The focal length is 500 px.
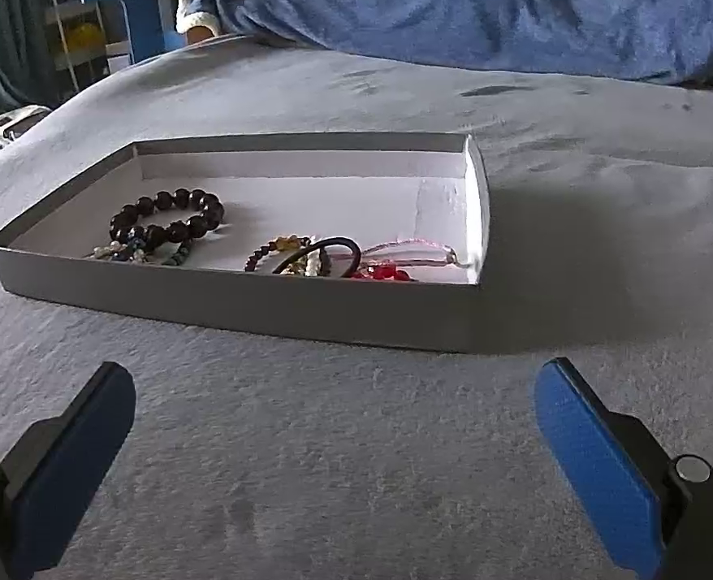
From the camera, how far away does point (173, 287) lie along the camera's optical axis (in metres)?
0.23

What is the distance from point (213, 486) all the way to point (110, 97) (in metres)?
0.69

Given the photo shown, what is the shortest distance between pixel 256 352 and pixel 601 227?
0.23 m

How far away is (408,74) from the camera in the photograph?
2.446 feet

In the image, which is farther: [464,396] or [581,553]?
[464,396]

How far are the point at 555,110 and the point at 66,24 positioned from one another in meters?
2.19

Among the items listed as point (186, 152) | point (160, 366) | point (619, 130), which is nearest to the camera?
point (160, 366)

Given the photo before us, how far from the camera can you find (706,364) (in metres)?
0.19

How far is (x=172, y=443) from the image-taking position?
183mm

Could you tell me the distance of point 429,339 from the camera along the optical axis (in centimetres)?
21.8

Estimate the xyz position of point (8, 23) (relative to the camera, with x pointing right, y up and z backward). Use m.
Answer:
(-1.442, 1.058, -1.474)

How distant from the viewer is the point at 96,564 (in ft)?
0.44

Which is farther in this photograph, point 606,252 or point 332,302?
point 606,252

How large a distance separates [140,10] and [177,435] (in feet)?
6.84

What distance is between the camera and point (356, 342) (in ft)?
0.74

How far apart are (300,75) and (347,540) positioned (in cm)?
73.0

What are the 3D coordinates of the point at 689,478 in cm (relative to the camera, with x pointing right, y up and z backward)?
(5.6, -3.3, -6.6)

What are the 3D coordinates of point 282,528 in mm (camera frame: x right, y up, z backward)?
(-23, -80, -152)

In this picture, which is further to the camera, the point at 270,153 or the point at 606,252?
the point at 270,153

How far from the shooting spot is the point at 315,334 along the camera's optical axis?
0.748 feet

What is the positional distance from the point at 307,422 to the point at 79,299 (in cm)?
15.5

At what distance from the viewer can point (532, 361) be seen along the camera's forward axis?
0.696 feet

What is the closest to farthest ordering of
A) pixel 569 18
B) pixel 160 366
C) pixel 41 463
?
pixel 41 463, pixel 160 366, pixel 569 18
